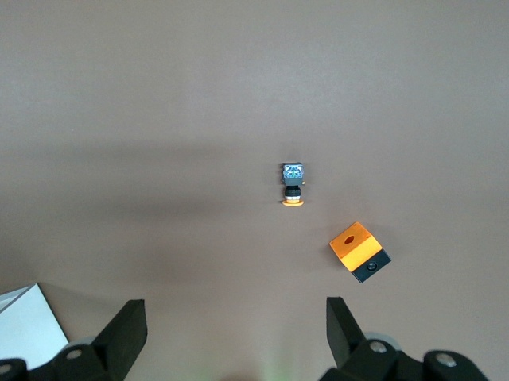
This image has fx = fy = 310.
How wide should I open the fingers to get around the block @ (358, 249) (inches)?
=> 2.8 in
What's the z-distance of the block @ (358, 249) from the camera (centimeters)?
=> 53.6 cm
